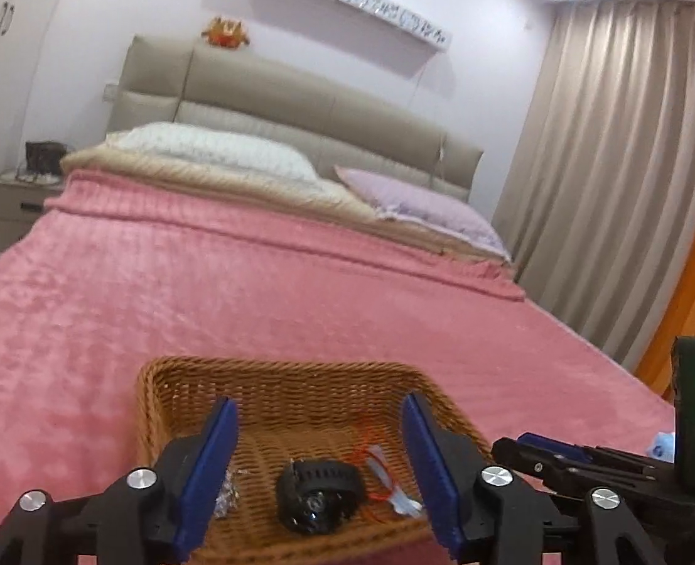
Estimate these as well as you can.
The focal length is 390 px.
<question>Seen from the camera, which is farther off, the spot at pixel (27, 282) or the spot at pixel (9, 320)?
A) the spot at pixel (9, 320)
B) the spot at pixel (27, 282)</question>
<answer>B) the spot at pixel (27, 282)</answer>
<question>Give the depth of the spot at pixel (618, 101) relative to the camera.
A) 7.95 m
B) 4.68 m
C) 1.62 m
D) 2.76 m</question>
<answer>C) 1.62 m</answer>
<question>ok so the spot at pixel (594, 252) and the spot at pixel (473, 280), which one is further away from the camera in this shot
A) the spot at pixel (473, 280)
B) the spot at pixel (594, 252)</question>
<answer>B) the spot at pixel (594, 252)</answer>
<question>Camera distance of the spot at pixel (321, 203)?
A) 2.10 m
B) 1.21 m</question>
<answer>B) 1.21 m</answer>
